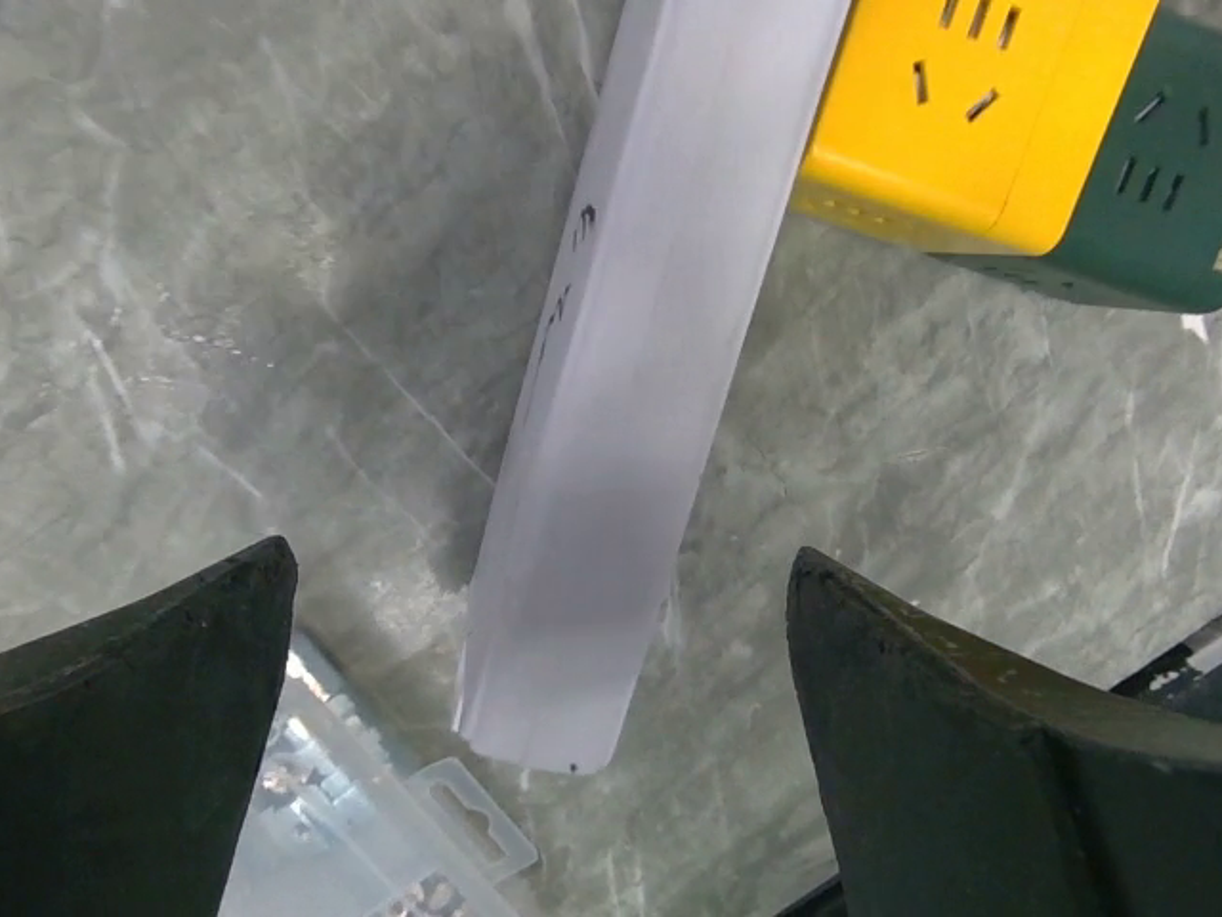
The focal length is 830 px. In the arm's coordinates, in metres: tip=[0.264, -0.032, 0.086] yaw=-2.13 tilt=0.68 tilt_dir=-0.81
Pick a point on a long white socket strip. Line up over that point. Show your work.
Long white socket strip: pixel (720, 62)
Where the gripper would land: (539, 558)
Error right in the image: about 0.028 m
Error up in the image: about 0.085 m
Image right, in the arm's axes = (cos(yaw), sin(yaw)) = (cos(-2.13), sin(-2.13)) = (-0.531, -0.848)
Image up, in the arm's axes = (-sin(yaw), cos(yaw)) = (0.848, -0.531)
Move = error right * image right + error up * image up = 0.028 * (-0.531, -0.848) + 0.085 * (0.848, -0.531) = (0.057, -0.069) m
Goal = tip + move = (0.264, -0.032) + (0.057, -0.069) = (0.321, -0.101) m
Length of the move = sqrt(0.057^2 + (-0.069)^2) = 0.089 m
Lined up already (within 0.02 m)? 0.089 >= 0.02, so no
